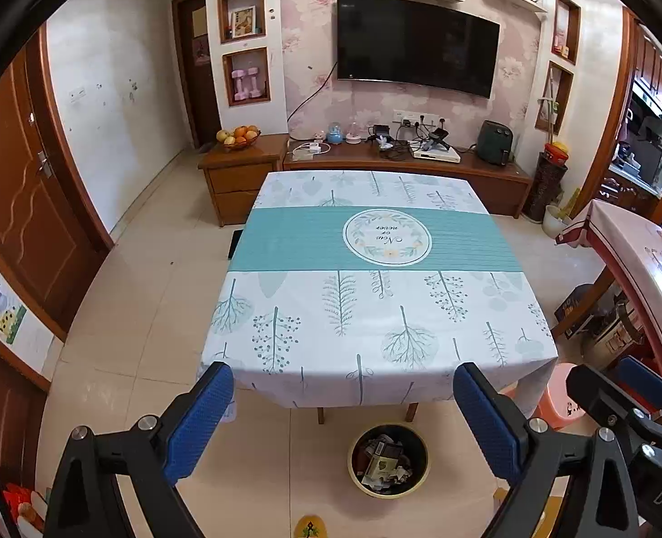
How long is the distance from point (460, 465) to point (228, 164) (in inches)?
71.14

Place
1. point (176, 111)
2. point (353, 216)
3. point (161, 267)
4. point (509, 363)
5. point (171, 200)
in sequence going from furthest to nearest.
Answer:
point (176, 111) > point (171, 200) > point (161, 267) > point (353, 216) > point (509, 363)

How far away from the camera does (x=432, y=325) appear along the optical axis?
0.45m

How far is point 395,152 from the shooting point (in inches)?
64.43

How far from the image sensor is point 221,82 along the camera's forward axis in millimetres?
1373

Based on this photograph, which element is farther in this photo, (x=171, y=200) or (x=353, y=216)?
(x=171, y=200)

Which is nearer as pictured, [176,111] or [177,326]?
[177,326]

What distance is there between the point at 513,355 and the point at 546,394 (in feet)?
1.70

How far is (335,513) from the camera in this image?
67.3 cm

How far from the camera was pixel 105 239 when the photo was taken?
160.1 cm

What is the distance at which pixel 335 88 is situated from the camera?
5.110 ft

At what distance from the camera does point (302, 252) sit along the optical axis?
23.01 inches

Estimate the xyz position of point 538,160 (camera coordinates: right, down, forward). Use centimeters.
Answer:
(157.5, -87.3, 158.9)

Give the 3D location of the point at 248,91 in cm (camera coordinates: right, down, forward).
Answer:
(-53.8, -116.1, 148.9)

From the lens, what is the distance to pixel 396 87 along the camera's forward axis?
5.055ft

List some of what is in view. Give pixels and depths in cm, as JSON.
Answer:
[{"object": "wooden TV cabinet", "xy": [405, 163], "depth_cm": 157.2}, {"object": "table", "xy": [369, 308], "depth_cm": 48.3}, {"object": "round bin", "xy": [389, 462], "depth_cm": 67.0}]

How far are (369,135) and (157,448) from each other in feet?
6.61

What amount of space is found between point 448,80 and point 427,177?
1.22 metres
